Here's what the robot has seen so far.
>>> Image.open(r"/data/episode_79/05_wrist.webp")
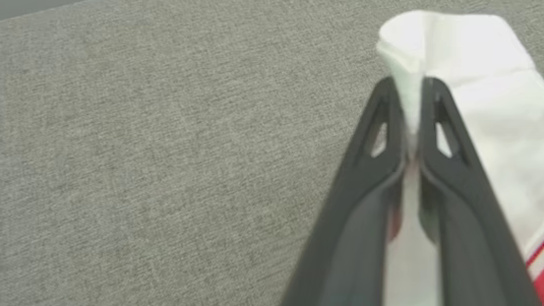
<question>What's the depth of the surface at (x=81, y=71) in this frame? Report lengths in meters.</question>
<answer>~0.258 m.</answer>
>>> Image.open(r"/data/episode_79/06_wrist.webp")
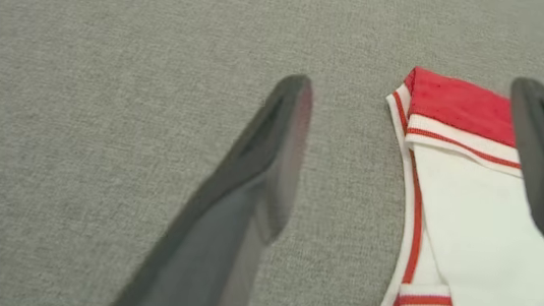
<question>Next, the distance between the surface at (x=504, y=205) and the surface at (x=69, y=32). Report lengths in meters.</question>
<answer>~0.242 m.</answer>
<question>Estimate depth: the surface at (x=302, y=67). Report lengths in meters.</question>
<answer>~0.284 m.</answer>
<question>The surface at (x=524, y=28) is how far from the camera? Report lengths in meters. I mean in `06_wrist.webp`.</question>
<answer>~0.355 m.</answer>
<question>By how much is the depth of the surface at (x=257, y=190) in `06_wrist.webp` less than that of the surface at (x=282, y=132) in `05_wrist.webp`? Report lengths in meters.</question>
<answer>0.149 m.</answer>
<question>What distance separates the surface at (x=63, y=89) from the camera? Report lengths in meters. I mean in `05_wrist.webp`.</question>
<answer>~0.254 m.</answer>
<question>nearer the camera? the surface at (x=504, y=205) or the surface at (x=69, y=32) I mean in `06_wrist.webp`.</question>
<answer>The surface at (x=504, y=205).</answer>
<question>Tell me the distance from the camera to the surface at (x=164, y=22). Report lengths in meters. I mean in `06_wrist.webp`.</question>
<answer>~0.299 m.</answer>
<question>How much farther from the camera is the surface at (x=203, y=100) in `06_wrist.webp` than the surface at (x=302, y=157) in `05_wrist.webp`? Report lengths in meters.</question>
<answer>0.036 m.</answer>
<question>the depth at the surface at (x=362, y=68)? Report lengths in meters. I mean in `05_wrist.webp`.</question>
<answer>~0.243 m.</answer>
